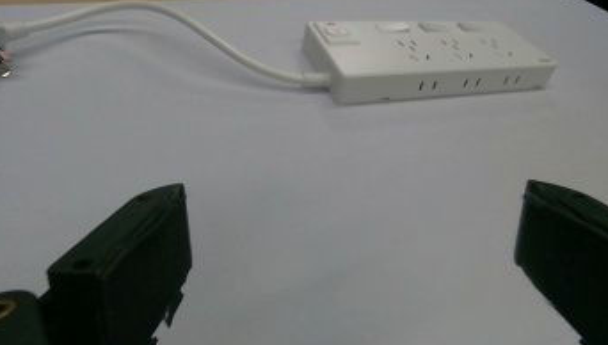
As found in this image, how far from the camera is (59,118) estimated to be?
0.242m

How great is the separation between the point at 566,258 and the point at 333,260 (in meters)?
0.125

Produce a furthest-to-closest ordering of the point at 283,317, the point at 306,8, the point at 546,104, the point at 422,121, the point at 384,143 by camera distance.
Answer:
the point at 306,8, the point at 546,104, the point at 422,121, the point at 384,143, the point at 283,317

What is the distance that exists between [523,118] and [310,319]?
0.828 ft

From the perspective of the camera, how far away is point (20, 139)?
0.738 ft

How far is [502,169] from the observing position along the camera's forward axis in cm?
26.2

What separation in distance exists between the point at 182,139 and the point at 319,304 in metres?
0.134

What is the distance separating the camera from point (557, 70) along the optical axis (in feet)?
1.267

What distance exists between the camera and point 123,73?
0.284 meters

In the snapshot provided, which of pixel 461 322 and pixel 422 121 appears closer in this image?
pixel 461 322

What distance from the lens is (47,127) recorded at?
0.235 meters

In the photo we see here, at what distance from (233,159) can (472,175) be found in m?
0.155

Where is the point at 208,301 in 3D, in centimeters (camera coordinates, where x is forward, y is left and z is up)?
(17.0, 4.2, -5.7)

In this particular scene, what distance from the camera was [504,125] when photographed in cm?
30.1

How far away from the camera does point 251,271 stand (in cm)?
18.3

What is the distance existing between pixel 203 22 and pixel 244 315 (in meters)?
0.281

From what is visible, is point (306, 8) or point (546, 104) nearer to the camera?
point (546, 104)

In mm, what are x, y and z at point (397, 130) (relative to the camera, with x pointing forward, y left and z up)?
(278, -67, 30)

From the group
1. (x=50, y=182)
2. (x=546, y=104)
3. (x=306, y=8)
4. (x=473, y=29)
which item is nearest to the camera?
(x=50, y=182)

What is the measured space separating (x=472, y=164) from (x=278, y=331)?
17.5 cm

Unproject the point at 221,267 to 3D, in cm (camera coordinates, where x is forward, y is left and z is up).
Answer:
(18.2, 3.9, -4.5)

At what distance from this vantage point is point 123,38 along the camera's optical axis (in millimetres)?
319

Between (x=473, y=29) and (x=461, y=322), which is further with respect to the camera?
(x=473, y=29)
